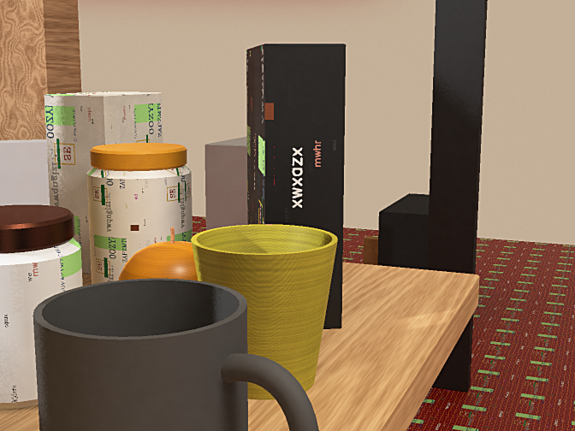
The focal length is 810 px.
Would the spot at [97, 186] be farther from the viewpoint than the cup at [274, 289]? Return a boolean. true
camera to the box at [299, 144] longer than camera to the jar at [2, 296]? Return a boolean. true
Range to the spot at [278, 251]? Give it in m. about 0.496 meters
